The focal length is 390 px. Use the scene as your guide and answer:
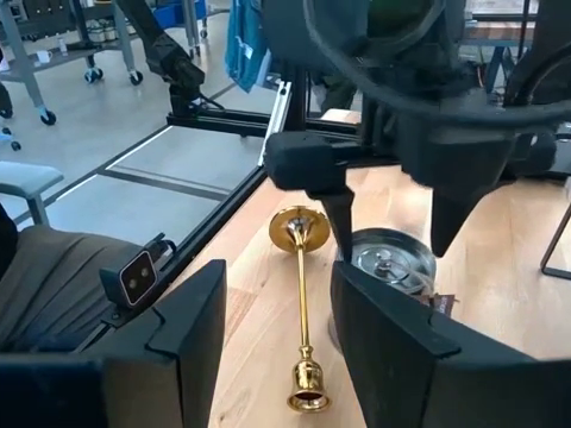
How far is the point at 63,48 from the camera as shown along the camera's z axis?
10.736ft

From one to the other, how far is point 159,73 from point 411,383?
0.76m

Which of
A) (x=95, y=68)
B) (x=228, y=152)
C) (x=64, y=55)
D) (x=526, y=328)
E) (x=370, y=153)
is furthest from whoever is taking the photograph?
(x=95, y=68)

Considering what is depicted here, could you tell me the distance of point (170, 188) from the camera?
2.12 m

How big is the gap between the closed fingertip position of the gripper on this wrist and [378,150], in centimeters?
17.0

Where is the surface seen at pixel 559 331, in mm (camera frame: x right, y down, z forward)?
(240, 103, 365)

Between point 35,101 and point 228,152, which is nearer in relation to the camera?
point 228,152

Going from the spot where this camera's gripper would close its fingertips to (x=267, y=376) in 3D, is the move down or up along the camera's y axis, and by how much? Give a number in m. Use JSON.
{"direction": "down", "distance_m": 0.116}

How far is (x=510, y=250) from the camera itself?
0.46 m

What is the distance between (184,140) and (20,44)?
1.62 m

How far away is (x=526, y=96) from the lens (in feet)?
0.76

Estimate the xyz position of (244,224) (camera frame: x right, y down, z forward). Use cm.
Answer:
(-5.5, 1.3, 50.2)

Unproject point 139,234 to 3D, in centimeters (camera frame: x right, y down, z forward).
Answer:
(-68.9, 9.8, 176.4)

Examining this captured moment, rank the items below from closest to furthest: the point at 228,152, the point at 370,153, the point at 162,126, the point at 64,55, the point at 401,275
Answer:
the point at 370,153
the point at 401,275
the point at 228,152
the point at 162,126
the point at 64,55

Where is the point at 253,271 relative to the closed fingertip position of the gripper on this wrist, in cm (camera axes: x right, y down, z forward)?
(-3.5, 4.5, 31.5)

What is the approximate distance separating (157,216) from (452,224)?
5.754 feet

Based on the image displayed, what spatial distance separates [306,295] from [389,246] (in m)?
0.11

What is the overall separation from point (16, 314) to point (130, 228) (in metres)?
1.32

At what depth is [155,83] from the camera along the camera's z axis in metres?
3.77

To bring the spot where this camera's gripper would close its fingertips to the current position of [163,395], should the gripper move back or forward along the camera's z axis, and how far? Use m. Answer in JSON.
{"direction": "back", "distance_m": 0.059}

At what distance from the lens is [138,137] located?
272.0cm

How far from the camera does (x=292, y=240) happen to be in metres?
0.42

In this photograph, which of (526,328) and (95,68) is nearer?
(526,328)

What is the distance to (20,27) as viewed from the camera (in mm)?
3023

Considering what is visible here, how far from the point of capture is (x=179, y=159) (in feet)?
7.94

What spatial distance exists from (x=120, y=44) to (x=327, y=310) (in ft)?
12.57

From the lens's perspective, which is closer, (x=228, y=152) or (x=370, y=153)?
(x=370, y=153)
